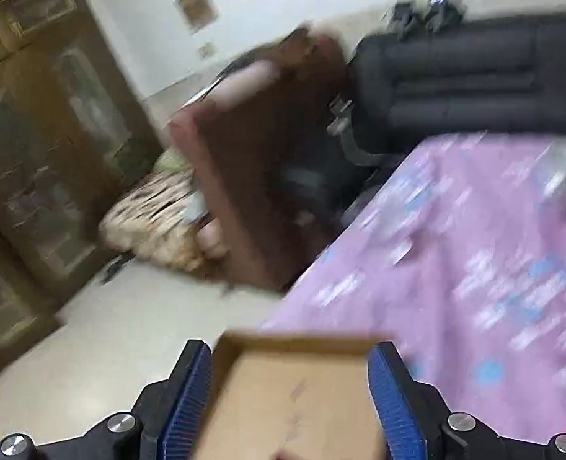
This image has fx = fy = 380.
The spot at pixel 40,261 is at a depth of two thousand five hundred twenty-eight millimetres.
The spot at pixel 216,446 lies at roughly three hundred forty-nine millimetres from the camera.
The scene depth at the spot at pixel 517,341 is three hundred fourteen millimetres.
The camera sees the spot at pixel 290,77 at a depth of one thousand four hundred eighty-eight millimetres.
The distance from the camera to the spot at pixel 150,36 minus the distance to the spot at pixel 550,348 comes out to two thousand three hundred twenty-three millimetres.
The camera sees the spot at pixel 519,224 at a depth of four hundred thirty-nine millimetres.
